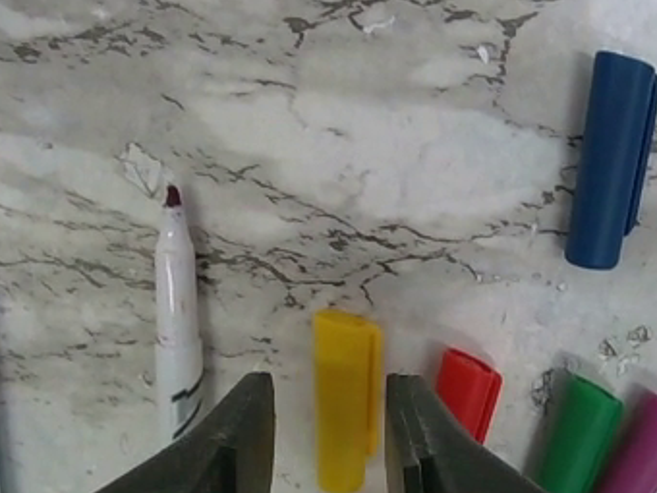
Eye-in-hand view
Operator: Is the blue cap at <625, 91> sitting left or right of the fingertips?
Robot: Right!
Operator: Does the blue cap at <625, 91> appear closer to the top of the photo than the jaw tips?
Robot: Yes.
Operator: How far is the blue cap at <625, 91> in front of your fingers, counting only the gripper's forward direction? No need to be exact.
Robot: Looks like 4 cm.
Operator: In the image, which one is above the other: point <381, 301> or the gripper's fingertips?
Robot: Point <381, 301> appears above the gripper's fingertips in the image.
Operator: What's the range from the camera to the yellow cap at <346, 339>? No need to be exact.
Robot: Around 16 cm.
